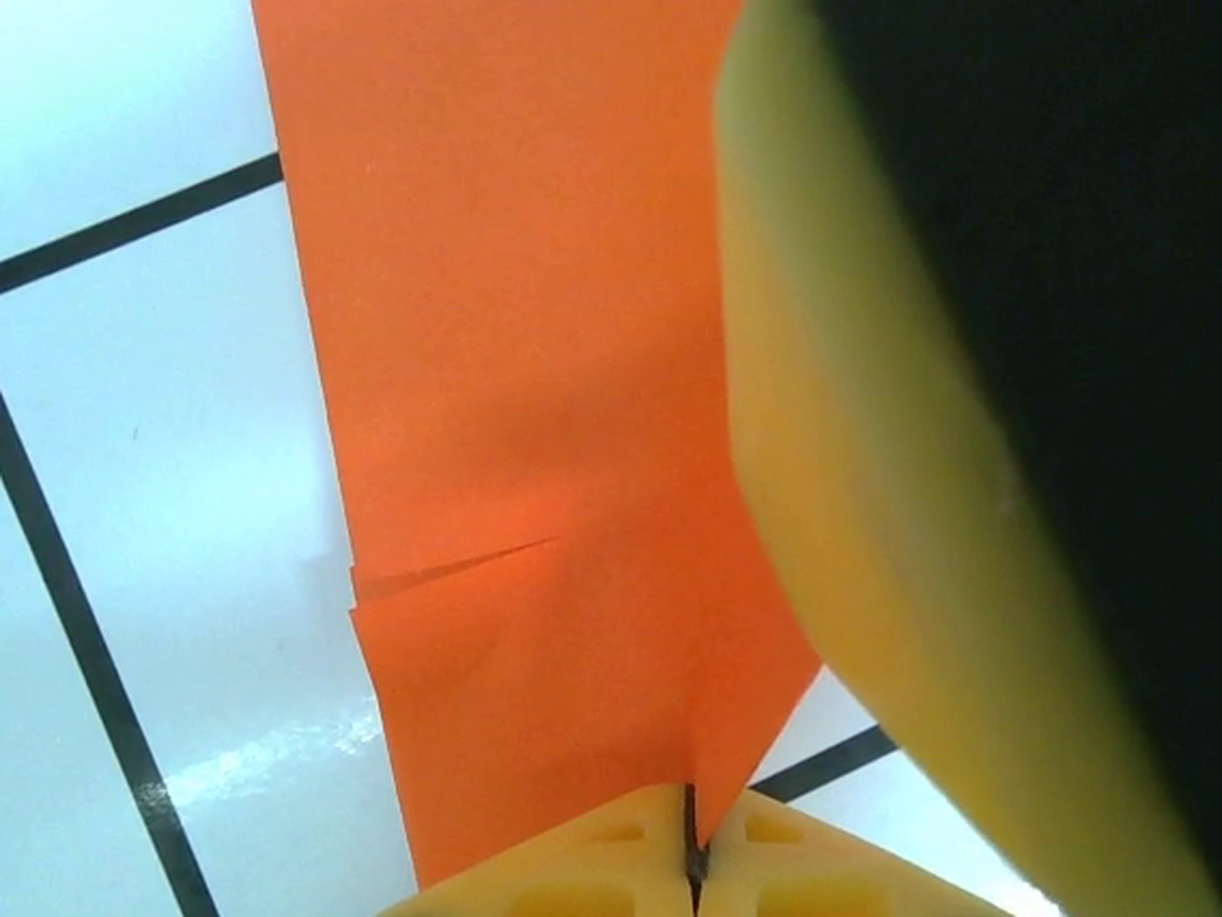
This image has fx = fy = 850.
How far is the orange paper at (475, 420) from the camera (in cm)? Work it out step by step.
Actual size ~ 4.9 cm
Edges: (335, 443), (721, 380)
Size in the image = sqrt((721 - 335)**2 + (443 - 380)**2) = 391 px
Distance from the camera = focal length * actual size / size in the image = 850 * 4.9 / 391 = 10.7 cm
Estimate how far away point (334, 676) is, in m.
0.106
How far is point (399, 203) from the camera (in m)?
0.108
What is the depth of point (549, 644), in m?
0.105
